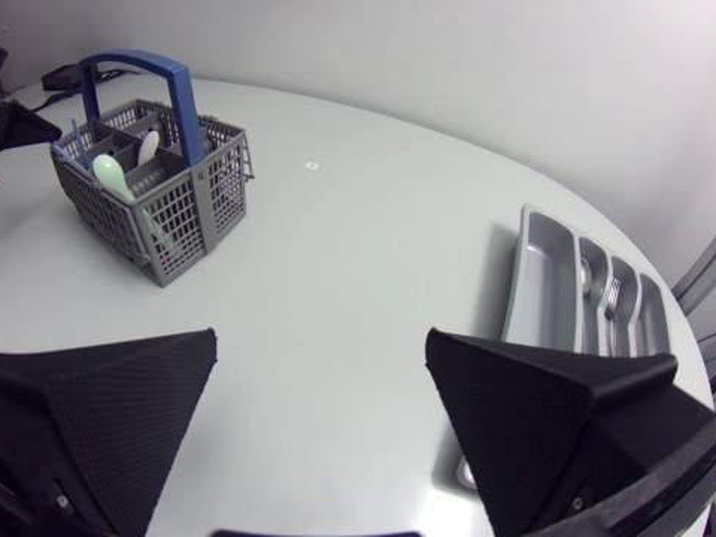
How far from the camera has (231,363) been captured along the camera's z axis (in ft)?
0.911

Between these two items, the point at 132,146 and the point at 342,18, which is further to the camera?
the point at 342,18

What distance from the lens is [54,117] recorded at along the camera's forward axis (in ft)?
1.751

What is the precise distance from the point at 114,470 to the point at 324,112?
68.0 centimetres

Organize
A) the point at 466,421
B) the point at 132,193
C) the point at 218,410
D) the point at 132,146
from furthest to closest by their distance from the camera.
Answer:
the point at 132,146, the point at 132,193, the point at 218,410, the point at 466,421

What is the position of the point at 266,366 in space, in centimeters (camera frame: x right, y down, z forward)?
(-7.9, 8.7, 28.3)

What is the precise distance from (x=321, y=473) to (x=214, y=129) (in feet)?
1.157

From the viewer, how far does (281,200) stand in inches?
16.87

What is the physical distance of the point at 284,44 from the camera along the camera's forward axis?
1.998 ft

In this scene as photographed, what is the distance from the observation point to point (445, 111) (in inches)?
24.83

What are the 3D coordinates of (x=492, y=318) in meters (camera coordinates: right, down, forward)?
(0.152, 0.057, 0.359)

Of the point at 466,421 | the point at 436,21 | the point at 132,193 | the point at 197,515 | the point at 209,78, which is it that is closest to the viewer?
the point at 466,421

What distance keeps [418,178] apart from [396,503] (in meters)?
0.443

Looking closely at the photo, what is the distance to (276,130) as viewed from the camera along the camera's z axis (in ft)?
1.817

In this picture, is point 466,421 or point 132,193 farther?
point 132,193

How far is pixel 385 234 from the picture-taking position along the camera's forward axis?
1.369ft

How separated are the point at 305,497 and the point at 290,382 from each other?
101 mm

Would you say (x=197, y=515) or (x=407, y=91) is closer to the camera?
(x=197, y=515)

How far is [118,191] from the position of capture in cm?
24.9

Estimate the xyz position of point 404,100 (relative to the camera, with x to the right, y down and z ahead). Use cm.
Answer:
(10.4, -34.6, 64.1)

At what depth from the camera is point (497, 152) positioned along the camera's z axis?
0.658 meters

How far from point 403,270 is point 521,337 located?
6.21 inches

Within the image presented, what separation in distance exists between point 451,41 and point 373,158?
0.293 m
